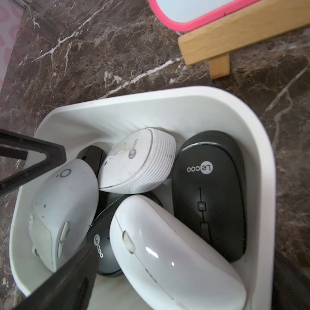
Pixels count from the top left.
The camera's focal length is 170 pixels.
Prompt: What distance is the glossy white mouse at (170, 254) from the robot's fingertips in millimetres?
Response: roughly 4 mm

